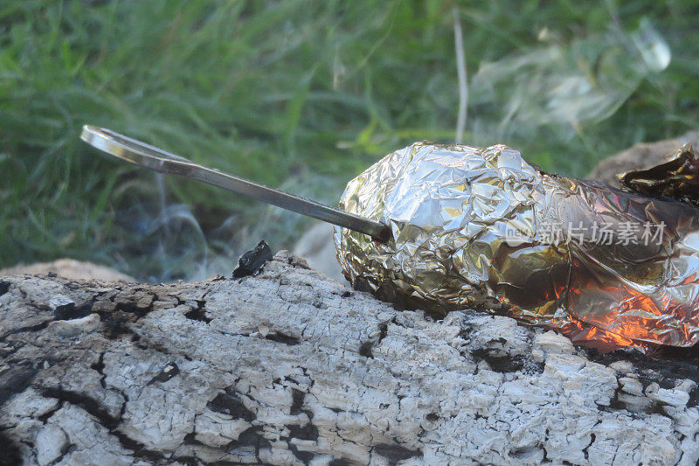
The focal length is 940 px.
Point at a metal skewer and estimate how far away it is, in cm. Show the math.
Pixel: (224, 180)
Opposite edges: (80, 135), (387, 235)
Apparent size = sqrt((387 - 80)**2 + (235 - 135)**2) = 323 px
Physical size ~ 15.0 cm
Distance from the camera = focal length * physical size / apparent size = 940 * 15.0 / 323 = 43.7 cm
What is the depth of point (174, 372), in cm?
43.4
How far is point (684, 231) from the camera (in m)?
0.46
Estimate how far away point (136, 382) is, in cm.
43.0
